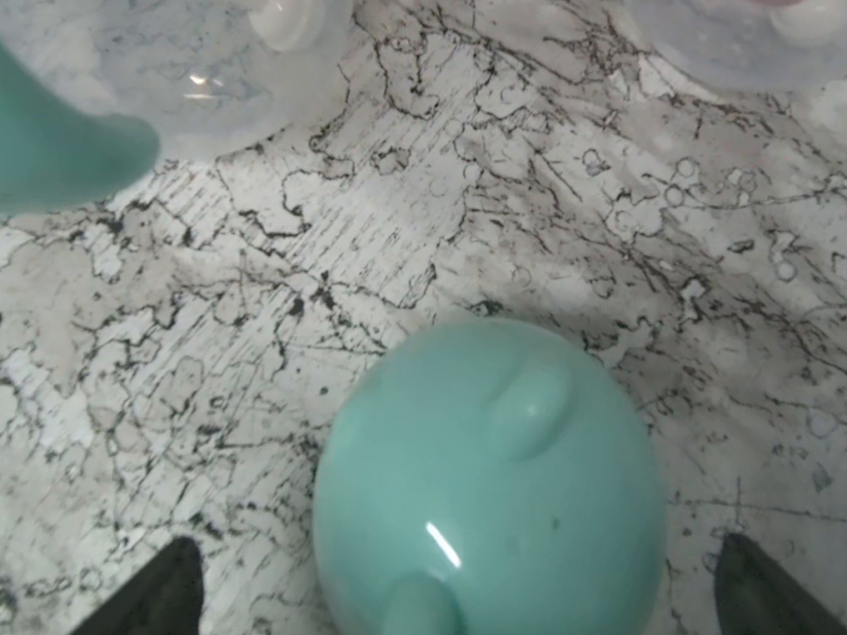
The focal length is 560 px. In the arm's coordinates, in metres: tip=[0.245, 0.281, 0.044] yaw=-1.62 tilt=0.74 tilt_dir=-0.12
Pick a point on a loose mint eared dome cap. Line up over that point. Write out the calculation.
Loose mint eared dome cap: at (487, 524)
Where the gripper would land: (465, 576)
Error right in the picture ≈ 0.003 m
Error up in the picture ≈ 0.010 m
Picture right, in the arm's axes = (cos(yaw), sin(yaw)) = (cos(-1.62), sin(-1.62)) = (-0.049, -0.999)
Picture up, in the arm's axes = (-sin(yaw), cos(yaw)) = (0.999, -0.049)
Move = error right × picture right + error up × picture up = 0.003 × (-0.049, -0.999) + 0.010 × (0.999, -0.049) = (0.010, -0.003) m
New position = tip + move = (0.245, 0.281) + (0.010, -0.003) = (0.255, 0.278) m
Length of the move = √(0.010² + (-0.003)²) = 0.010 m
Lined up before the move (within 0.02 m)? 0.010 < 0.02, so yes
